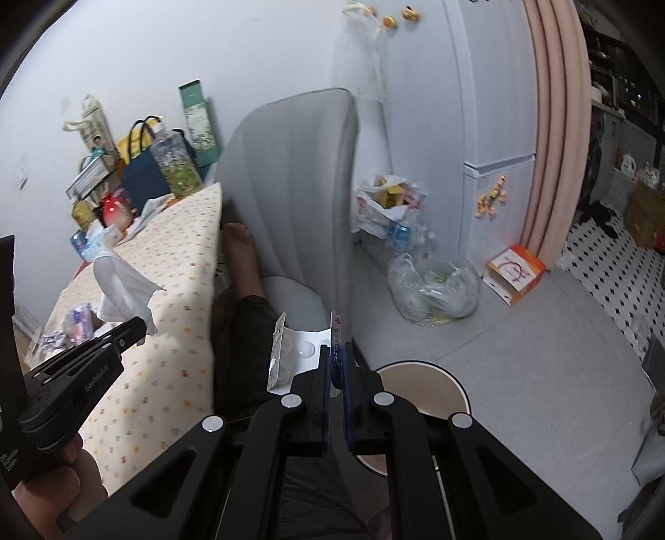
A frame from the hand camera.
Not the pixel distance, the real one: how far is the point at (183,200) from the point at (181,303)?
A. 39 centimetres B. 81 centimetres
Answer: A
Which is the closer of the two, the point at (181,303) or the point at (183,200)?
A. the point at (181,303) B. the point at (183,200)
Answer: A
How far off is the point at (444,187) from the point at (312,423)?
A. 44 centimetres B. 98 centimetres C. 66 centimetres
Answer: B
